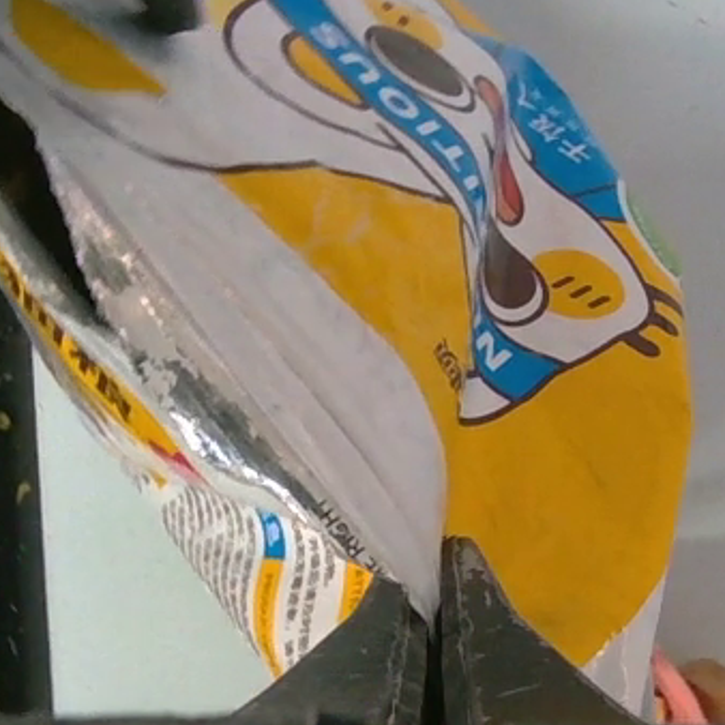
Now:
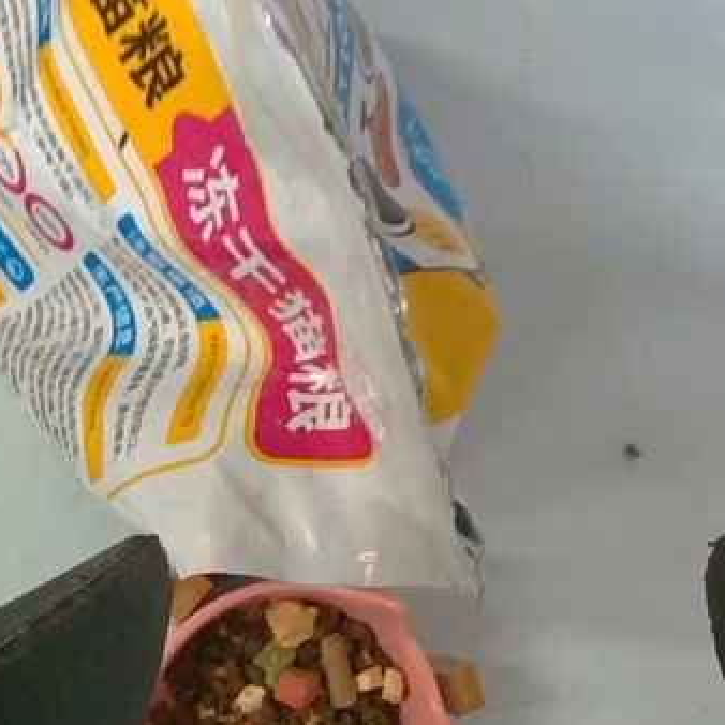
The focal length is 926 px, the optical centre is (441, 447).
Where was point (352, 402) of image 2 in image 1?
hidden
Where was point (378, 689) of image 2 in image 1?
out of view
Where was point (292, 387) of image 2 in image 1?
hidden
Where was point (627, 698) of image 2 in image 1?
out of view
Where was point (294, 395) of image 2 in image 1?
hidden
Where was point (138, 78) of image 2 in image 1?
hidden
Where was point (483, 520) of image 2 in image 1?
out of view
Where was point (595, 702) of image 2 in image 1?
out of view
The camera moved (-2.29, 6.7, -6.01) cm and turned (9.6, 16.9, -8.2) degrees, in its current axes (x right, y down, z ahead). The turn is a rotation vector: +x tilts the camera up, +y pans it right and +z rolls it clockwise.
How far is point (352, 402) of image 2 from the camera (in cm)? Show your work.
Same point in image 1: hidden, so can't triangulate
Depth ~ 21.0 cm
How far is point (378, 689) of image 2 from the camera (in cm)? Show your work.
Same point in image 1: out of view, so can't triangulate
Depth ~ 39.5 cm
